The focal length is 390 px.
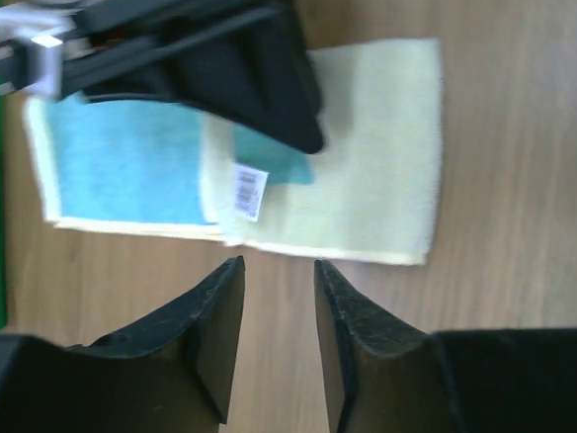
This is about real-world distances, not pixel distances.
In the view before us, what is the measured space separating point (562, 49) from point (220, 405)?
0.787 feet

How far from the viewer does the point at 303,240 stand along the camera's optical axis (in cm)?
26.3

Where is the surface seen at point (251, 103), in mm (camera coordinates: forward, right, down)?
(197, -19, -57)

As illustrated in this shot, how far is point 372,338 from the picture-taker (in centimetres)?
7.3

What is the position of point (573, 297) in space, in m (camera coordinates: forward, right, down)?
(0.211, 0.159, 0.045)

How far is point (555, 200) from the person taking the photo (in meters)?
0.211

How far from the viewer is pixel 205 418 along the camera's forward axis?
0.299ft

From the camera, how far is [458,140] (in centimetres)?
22.8

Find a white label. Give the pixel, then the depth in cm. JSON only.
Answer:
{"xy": [250, 191], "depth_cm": 26.9}

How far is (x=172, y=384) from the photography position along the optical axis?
68 millimetres

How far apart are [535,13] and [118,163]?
309 millimetres

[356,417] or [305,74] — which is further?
[305,74]

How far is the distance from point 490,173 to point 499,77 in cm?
5.4

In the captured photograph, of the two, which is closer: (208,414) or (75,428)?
(75,428)

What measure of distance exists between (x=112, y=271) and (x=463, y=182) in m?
0.291

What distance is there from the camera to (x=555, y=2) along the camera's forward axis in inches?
8.06

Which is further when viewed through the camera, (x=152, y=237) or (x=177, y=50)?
(x=152, y=237)

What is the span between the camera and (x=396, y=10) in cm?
23.6
